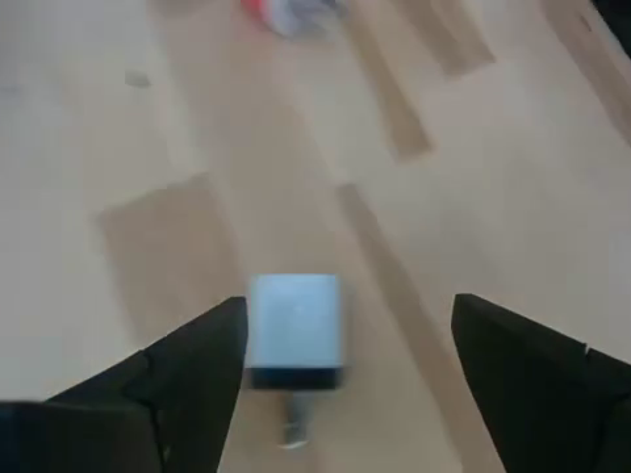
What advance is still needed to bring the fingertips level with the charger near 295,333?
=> ~0.8 inches
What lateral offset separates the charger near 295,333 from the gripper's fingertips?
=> 0.7 inches to the left
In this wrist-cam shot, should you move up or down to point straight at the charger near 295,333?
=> down
